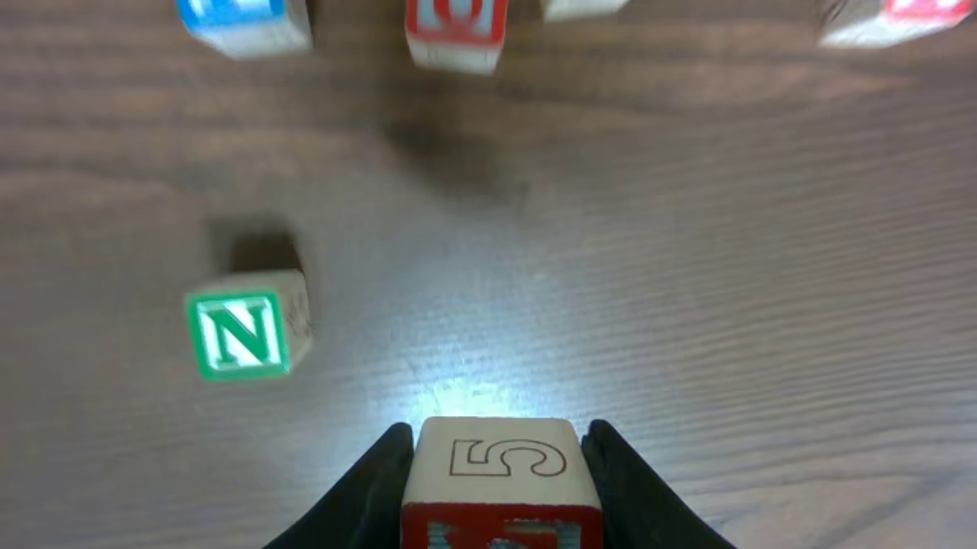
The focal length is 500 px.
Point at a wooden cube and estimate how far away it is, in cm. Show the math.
Location: (455, 28)
Edges: (408, 37), (504, 37)
Size in the image = 504 − 408 = 96 px
Physical size ≈ 2.9 cm
Distance = focal length × physical size / size in the image = 500 × 2.9 / 96 = 15.1 cm
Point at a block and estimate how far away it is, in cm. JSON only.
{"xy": [499, 493], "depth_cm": 7.9}
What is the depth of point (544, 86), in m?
0.184
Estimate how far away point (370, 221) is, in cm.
18.8
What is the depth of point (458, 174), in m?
0.188
